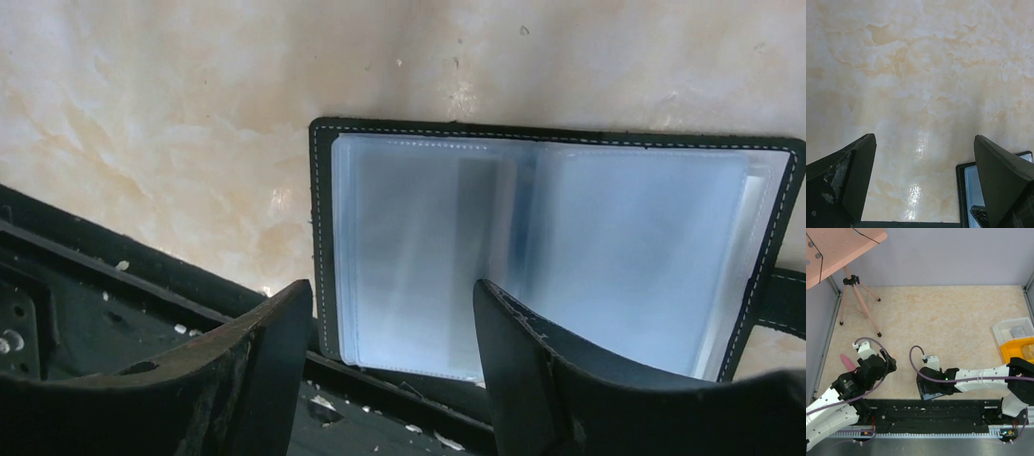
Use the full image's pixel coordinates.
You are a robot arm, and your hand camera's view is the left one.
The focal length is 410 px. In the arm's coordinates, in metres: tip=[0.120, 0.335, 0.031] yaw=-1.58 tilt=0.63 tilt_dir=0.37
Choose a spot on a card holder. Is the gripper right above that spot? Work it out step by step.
Card holder: at (570, 247)
Going straight down, the gripper lands at: (400, 275)
Offset right in the picture ≈ 0.060 m
Offset up in the picture ≈ 0.018 m
Picture right, in the arm's axes = (cos(yaw), sin(yaw)) = (cos(-1.58), sin(-1.58)) = (-0.009, -1.000)
Picture up, in the arm's axes = (-sin(yaw), cos(yaw)) = (1.000, -0.009)
Move = offset right * picture right + offset up * picture up = 0.060 * (-0.009, -1.000) + 0.018 * (1.000, -0.009) = (0.017, -0.060) m
Target = tip + move = (0.120, 0.335) + (0.017, -0.060) = (0.137, 0.275) m
Length of the move = sqrt(0.017^2 + (-0.060)^2) = 0.062 m
Lined up (within 0.02 m)? 0.062 >= 0.02, so no
